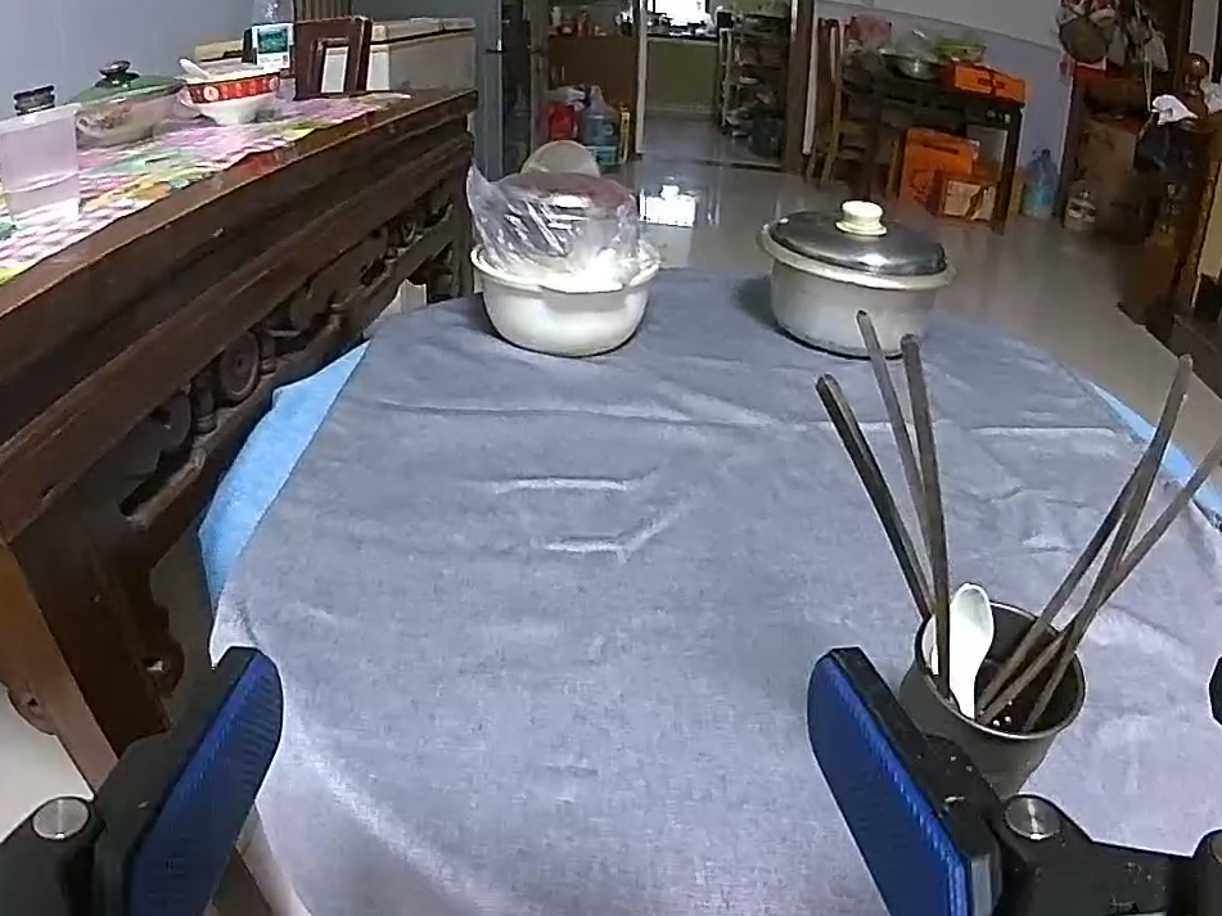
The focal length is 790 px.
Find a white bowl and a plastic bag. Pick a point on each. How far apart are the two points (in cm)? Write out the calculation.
White bowl: at (536, 316), depth ≈ 71.7 cm
Plastic bag: at (550, 229), depth ≈ 67.8 cm
Gap in the image plane ≈ 7.3 cm
Depth gap = 71.7 - 67.8 = 3.9 cm
Straight-line distance = √(gap in the image plane² + depth gap²) = √(7.3² + 3.9²) = 8.3 cm
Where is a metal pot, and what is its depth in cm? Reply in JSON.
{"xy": [835, 264], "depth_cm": 71.3}
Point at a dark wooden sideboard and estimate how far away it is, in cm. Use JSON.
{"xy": [0, 455], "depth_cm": 34.0}
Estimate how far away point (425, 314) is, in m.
0.827
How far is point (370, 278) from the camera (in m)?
0.884
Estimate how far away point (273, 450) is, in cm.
58.4
